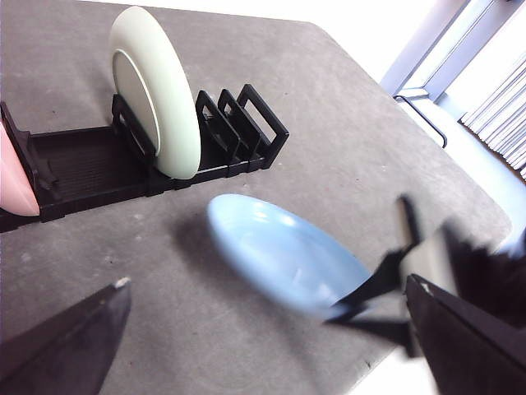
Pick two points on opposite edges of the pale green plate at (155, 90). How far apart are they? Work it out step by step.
Physical size ≈ 18.3 cm
Edges: (118, 16), (196, 172)
Size in pixels = √((196 − 118)² + (172 − 16)²) = 174 px
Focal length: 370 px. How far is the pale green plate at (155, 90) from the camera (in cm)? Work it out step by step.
Depth = focal length × physical size / size in pixels = 370 × 18.3 / 174 = 38.9 cm
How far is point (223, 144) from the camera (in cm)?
59.3
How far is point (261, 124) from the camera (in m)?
0.685
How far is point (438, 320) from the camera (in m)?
0.100
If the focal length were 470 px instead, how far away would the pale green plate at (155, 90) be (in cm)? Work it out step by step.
Depth = focal length × physical size / size in pixels = 470 × 18.3 / 174 = 49.4 cm
